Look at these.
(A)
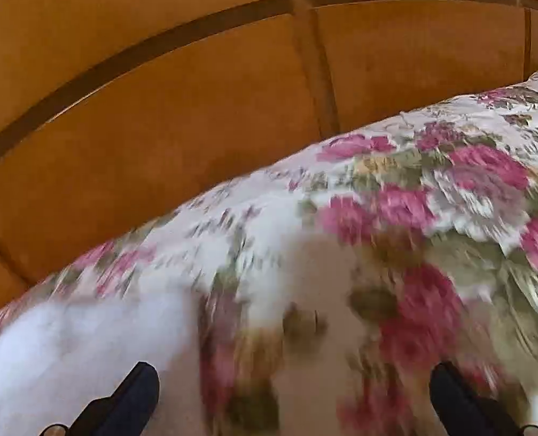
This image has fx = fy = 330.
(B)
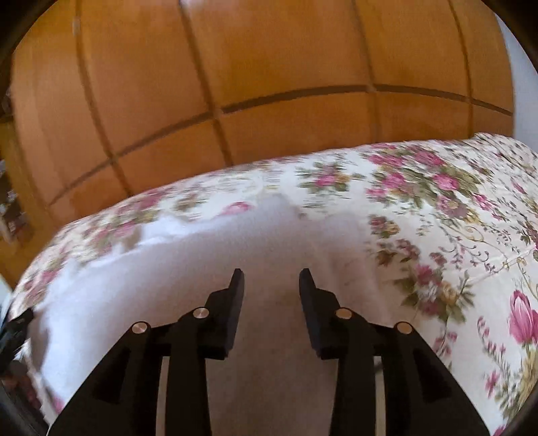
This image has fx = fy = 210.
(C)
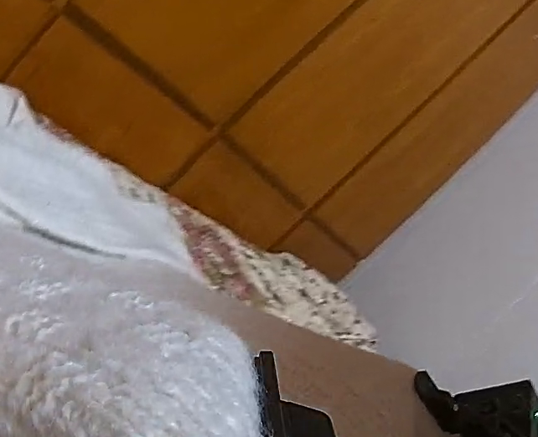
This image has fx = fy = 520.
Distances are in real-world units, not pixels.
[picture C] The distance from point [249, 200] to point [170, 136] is 0.277 meters.
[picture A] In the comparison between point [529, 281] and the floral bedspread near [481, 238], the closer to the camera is point [529, 281].
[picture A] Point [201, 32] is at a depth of 0.260 meters.
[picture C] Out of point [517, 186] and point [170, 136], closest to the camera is point [170, 136].
